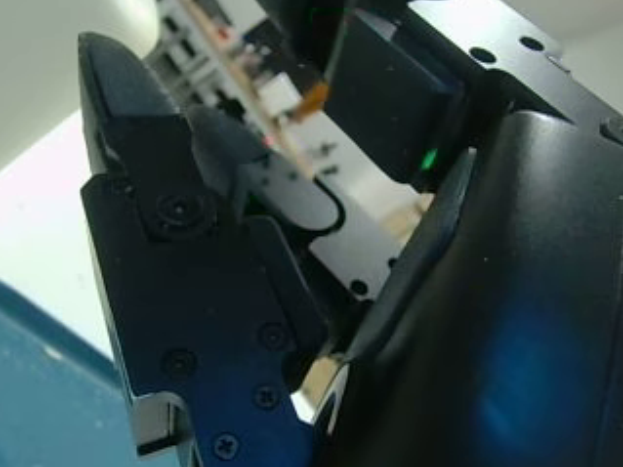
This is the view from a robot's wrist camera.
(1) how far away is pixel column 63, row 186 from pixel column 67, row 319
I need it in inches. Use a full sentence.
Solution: In the real scene, pixel column 67, row 319 and pixel column 63, row 186 are separated by 6.0 in, point to point.
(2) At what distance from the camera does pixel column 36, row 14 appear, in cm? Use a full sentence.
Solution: From where the picture was taken, pixel column 36, row 14 is about 18.0 cm away.
